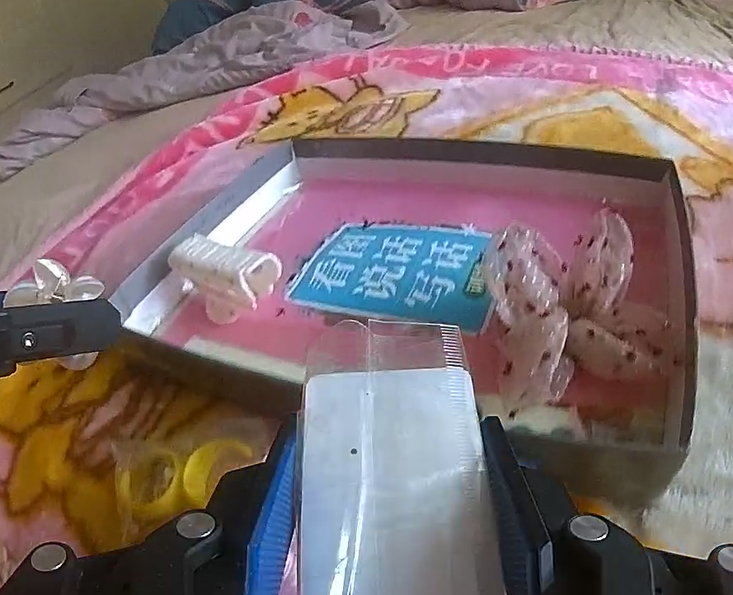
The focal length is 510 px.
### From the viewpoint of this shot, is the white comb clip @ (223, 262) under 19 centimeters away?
No

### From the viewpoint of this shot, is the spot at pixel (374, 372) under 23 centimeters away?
Yes

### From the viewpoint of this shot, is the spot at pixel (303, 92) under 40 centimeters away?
No

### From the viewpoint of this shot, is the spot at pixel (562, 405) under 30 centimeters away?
Yes

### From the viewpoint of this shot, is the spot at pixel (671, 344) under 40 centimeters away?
Yes

